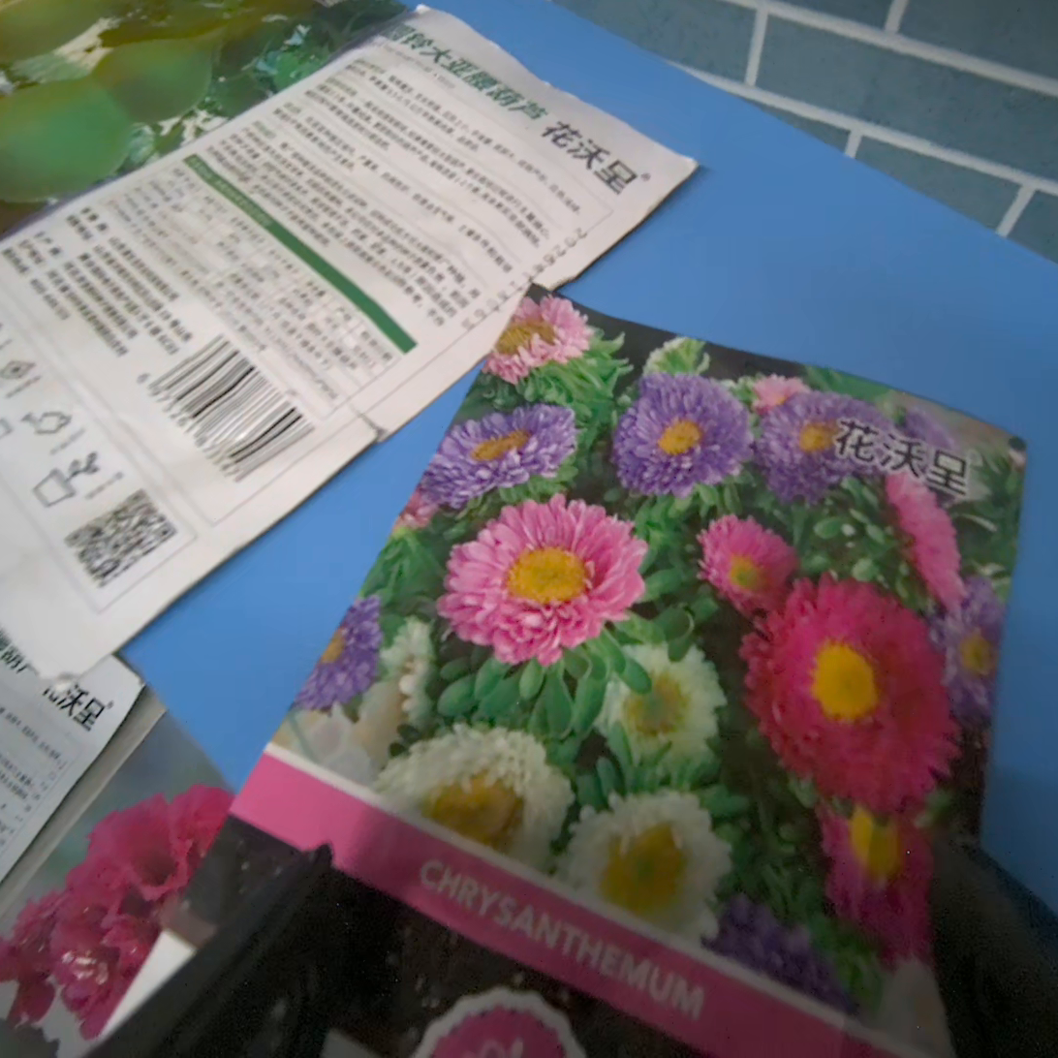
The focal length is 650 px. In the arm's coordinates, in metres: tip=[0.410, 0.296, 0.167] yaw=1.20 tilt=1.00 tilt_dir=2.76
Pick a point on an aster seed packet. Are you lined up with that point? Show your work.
Aster seed packet: at (630, 745)
Where the gripper would land if lowered straight down: (620, 872)
Error right in the image ~ 0.002 m
Error up in the image ~ 0.017 m
Image right, in the arm's axes = (cos(yaw), sin(yaw)) = (cos(1.20), sin(1.20)) = (0.362, 0.932)
Image up, in the arm's axes = (-sin(yaw), cos(yaw)) = (-0.932, 0.362)
Move = error right * image right + error up * image up = 0.002 * (0.362, 0.932) + 0.017 * (-0.932, 0.362) = (-0.015, 0.008) m
Goal = tip + move = (0.410, 0.296) + (-0.015, 0.008) = (0.395, 0.304) m
Distance to move = sqrt((-0.015)**2 + 0.008**2) = 0.017 m
Lined up (within 0.02 m)? 0.017 < 0.02, so yes
